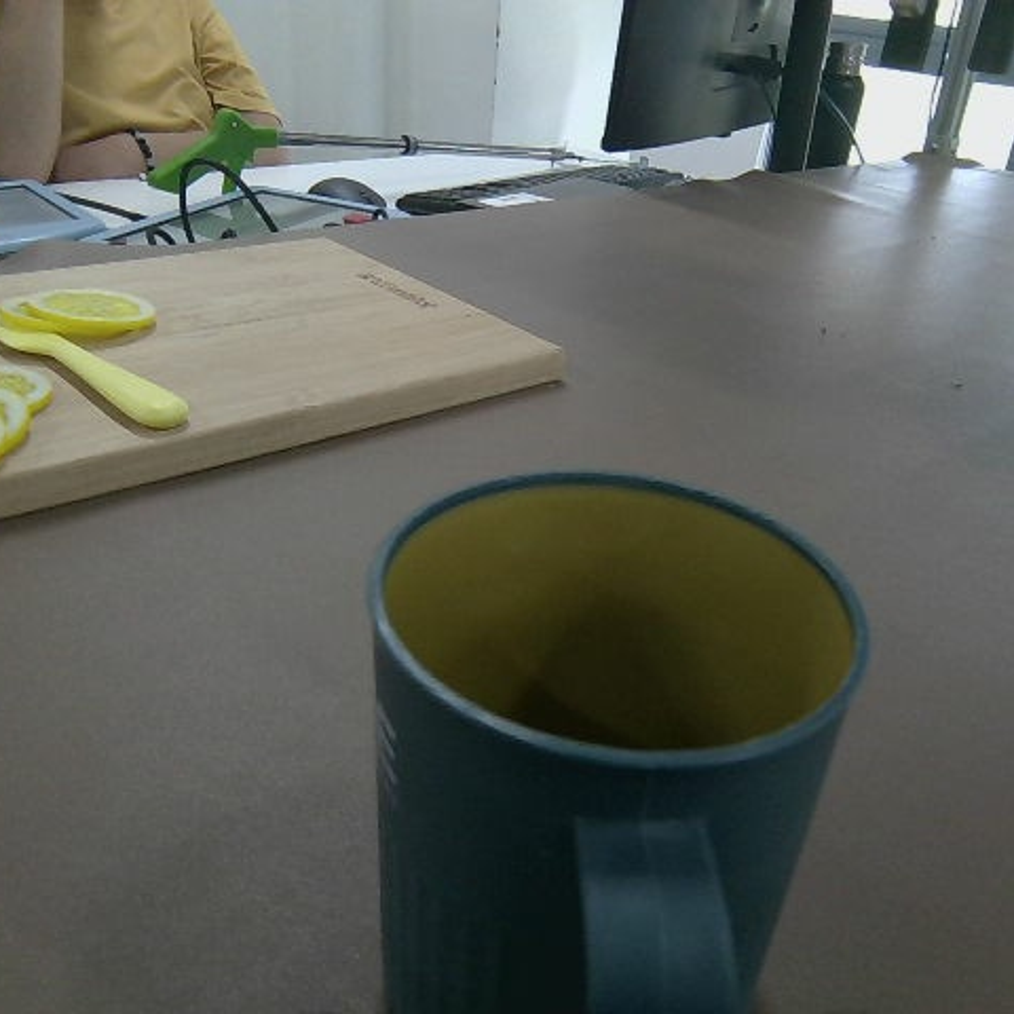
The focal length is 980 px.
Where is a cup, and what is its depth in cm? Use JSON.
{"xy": [622, 660], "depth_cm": 20.5}
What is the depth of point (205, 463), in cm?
38.7
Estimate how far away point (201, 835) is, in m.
0.232
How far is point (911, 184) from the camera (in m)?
1.082
